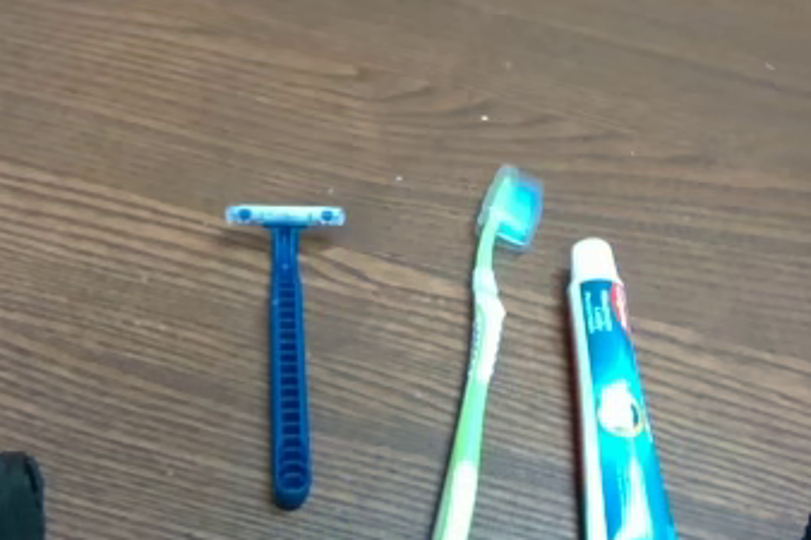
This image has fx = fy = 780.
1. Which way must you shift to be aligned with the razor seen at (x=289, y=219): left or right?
Left.
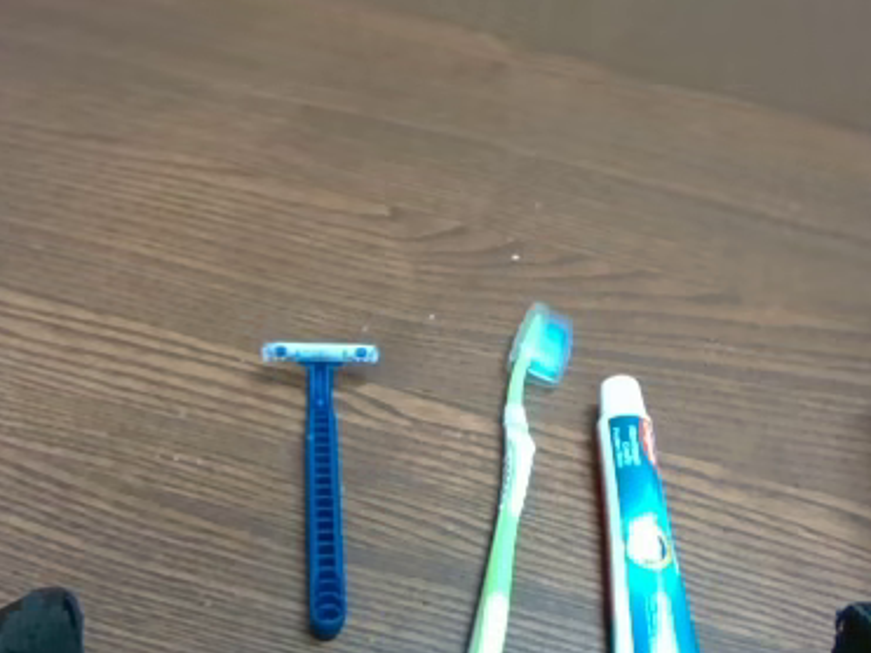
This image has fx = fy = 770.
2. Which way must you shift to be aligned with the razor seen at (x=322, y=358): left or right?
Left.
